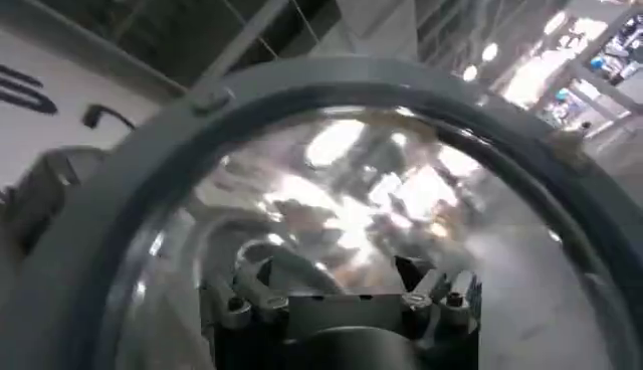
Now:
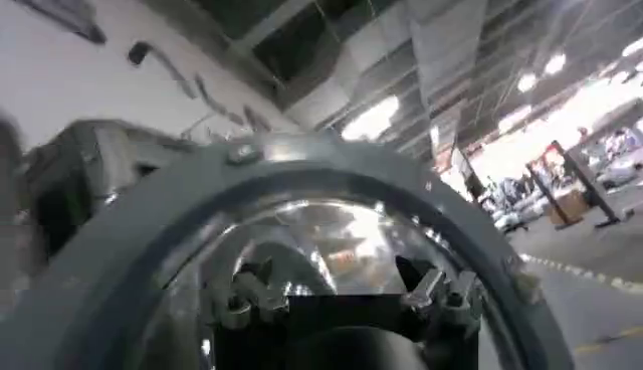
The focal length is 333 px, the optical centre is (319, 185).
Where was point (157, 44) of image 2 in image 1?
[108, 105]
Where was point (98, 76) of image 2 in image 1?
[57, 144]
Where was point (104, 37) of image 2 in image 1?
[55, 107]
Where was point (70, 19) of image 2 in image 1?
[18, 94]
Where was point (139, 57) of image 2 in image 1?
[92, 120]
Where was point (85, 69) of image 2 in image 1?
[42, 140]
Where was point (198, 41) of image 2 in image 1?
[152, 95]
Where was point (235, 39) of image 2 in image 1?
[188, 87]
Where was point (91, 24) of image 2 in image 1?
[41, 96]
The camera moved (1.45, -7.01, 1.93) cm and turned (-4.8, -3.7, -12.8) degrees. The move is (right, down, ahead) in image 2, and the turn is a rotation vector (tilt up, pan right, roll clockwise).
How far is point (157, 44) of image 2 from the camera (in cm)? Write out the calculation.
In image 1: (108, 105)
Lens distortion: small
With the camera's turn undone = (108, 105) rotated by (4.8, 3.7, 12.8) degrees = (157, 36)
Disparity in y = 36 - 44 = -8 px, too small to triangulate
Estimated depth: about 251.0 cm
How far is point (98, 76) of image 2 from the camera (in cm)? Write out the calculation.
In image 1: (57, 144)
Lens distortion: small
With the camera's turn undone = (57, 144) rotated by (4.8, 3.7, 12.8) degrees = (103, 64)
Disparity in y = 64 - 76 = -12 px
Pixels from centre = 64 - 185 = -121 px
Depth = (focal length * move down - pixels from centre * move ahead) / disparity = (333 * (-7.01) - (-121) * 1.93) / (-12) = (-2334.33 - (-233.53)) / (-12) = -2100.8 / (-12) = 175.1 cm
